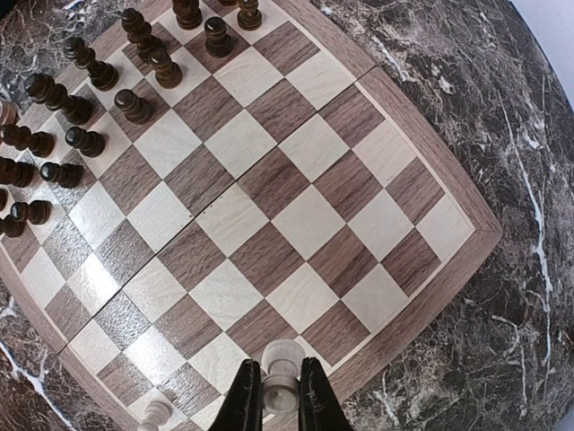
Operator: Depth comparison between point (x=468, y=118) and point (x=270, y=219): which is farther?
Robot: Point (x=468, y=118).
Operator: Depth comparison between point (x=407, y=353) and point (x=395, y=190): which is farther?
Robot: Point (x=407, y=353).
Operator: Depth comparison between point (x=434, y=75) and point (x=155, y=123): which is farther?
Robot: Point (x=434, y=75).
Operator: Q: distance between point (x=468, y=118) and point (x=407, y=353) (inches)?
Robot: Roughly 7.4 in.
